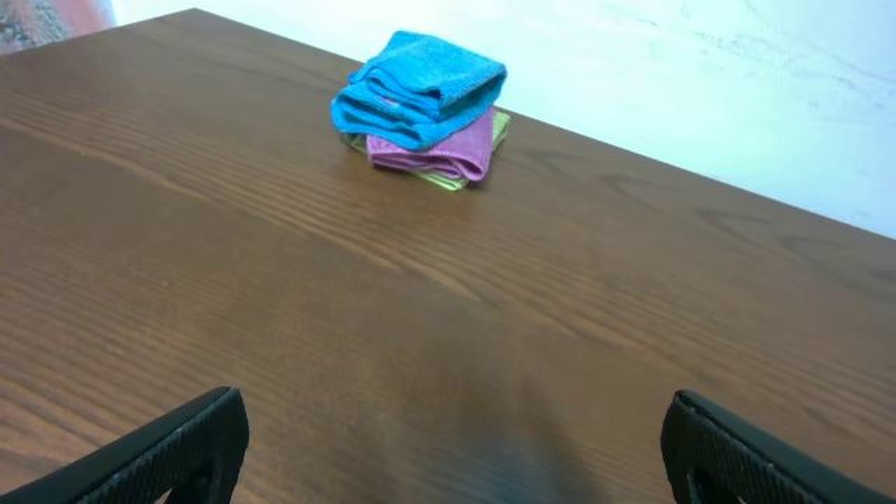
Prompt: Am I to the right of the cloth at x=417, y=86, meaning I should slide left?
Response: Yep

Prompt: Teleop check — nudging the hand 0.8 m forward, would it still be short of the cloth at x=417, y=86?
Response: Nope

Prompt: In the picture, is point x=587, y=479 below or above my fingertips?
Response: Below

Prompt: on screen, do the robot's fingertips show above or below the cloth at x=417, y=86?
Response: Below

